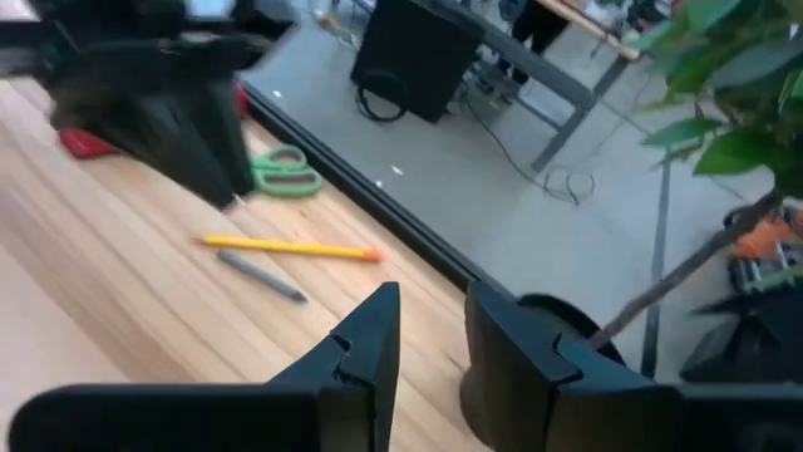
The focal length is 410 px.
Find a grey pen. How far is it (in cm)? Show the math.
Pixel: (261, 275)
Edge pixels: (218, 251), (304, 300)
Span in pixels = sqrt((304 - 218)**2 + (300 - 251)**2) = 99 px
Actual span ~ 8.7 cm
Depth = focal length * actual span / span in pixels = 410 * 8.7 / 99 = 36.0 cm
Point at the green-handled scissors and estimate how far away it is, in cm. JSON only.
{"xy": [287, 172], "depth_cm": 44.9}
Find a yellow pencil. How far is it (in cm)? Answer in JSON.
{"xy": [291, 246], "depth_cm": 39.3}
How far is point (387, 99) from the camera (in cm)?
236.1
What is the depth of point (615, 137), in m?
3.615
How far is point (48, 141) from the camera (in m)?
0.367
